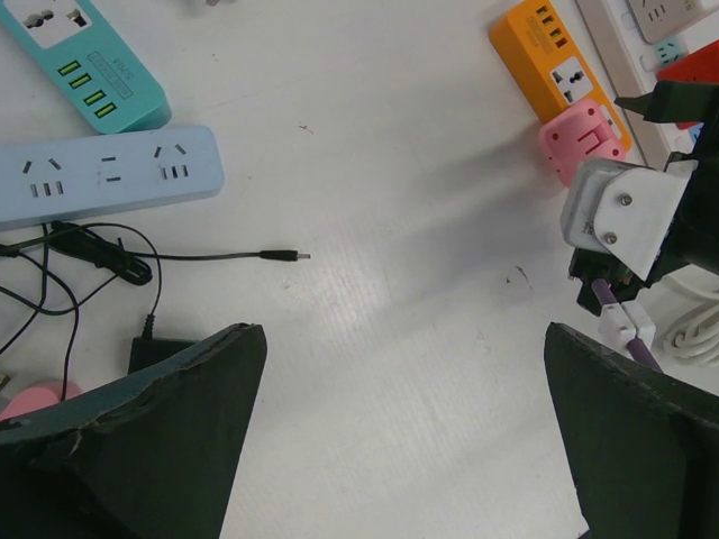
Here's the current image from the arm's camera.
- Give me the range from the camera to the surface at column 234, row 383.
- ~13.0 centimetres
- Which is the closer of the two, the surface at column 330, row 216 or the surface at column 592, row 466?
- the surface at column 592, row 466
- Depth reading at the surface at column 480, row 485?
- ~38.8 centimetres
